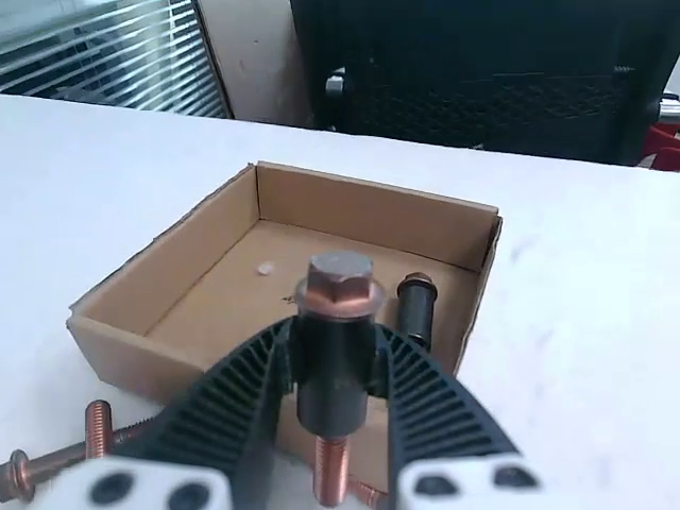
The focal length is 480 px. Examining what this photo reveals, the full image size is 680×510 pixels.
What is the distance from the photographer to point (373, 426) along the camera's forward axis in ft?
0.51

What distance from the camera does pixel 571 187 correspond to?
13.62 inches

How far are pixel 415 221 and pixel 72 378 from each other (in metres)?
0.20

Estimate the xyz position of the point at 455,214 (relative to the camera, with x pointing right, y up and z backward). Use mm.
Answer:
(57, 23, -267)

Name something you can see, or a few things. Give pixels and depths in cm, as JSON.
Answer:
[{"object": "cardboard box", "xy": [372, 210], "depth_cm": 28.6}]

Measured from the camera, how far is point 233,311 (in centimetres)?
25.4

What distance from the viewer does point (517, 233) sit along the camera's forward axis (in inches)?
12.16

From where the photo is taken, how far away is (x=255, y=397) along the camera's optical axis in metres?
0.10

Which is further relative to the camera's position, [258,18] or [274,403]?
[258,18]

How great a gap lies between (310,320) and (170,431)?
1.49 inches

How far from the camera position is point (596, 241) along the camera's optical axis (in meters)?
0.30

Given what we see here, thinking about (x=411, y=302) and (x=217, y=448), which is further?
(x=411, y=302)

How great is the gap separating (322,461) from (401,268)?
0.16m

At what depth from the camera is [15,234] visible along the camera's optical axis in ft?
1.06

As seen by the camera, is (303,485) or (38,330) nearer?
(303,485)

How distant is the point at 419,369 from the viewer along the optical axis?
0.11 meters

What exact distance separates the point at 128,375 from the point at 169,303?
0.169 feet

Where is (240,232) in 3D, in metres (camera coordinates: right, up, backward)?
(-0.069, 0.014, -0.297)
